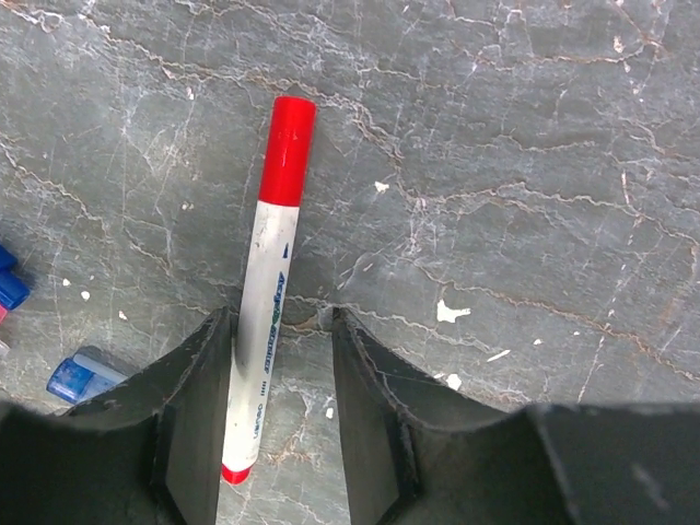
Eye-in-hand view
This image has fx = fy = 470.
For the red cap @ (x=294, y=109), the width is one centimetre.
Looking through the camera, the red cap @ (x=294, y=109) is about thirteen centimetres away.
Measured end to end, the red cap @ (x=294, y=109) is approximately three centimetres.
